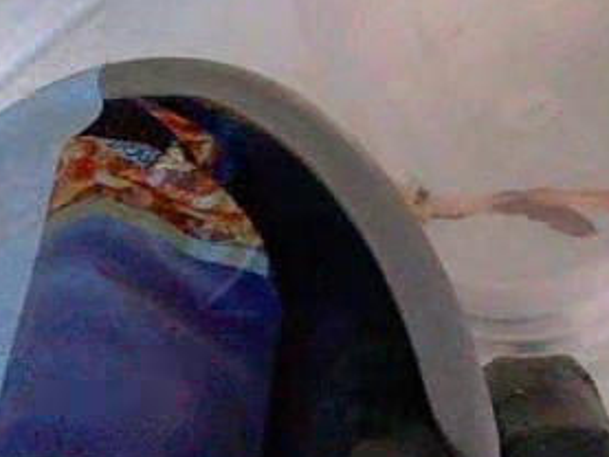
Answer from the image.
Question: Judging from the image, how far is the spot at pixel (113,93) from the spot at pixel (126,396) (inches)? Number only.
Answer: 2

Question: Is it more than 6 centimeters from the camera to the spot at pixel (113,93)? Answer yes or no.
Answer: Yes

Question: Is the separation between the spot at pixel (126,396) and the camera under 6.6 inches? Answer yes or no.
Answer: Yes

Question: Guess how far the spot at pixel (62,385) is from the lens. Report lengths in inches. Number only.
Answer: 4

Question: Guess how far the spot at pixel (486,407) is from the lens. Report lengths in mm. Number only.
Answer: 77

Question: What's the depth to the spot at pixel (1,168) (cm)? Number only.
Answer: 13

